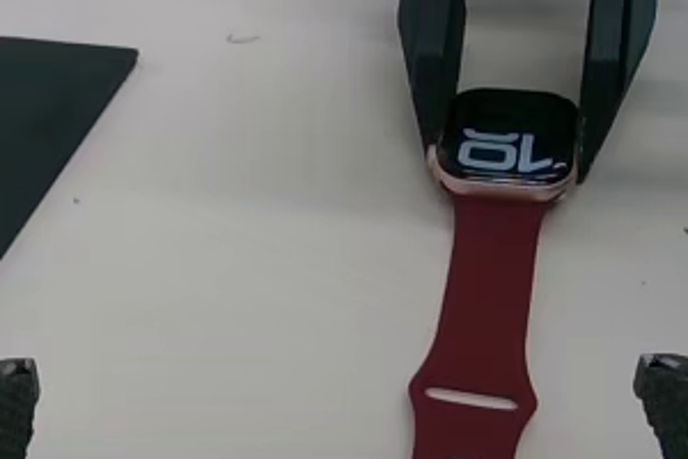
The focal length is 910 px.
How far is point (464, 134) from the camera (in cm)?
25.6
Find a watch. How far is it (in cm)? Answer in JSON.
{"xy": [505, 161], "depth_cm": 24.7}
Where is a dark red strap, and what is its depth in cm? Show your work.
Location: (480, 352)
Edges: (424, 361), (527, 367)
Size in pixels = √((527 − 424)² + (367 − 361)²) = 103 px
Real size ≈ 2.5 cm
Distance from the camera = focal length × real size ÷ size in pixels = 910 × 2.5 ÷ 103 = 22.1 cm
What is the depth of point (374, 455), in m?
0.214
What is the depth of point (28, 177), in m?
0.287
